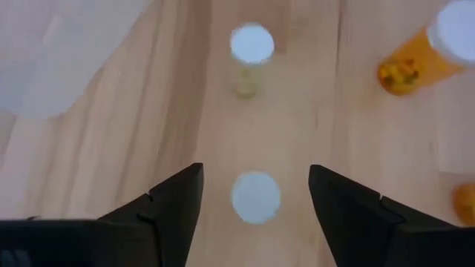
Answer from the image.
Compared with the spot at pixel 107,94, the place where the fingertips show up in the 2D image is lower.
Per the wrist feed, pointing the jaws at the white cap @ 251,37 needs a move up.
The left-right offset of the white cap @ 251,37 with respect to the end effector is 0.3 centimetres to the left.
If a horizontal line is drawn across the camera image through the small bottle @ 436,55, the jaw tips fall below it.
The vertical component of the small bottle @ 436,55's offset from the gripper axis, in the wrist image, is 5.2 centimetres up.
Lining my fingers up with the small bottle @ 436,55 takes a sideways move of 11.4 centimetres to the right.
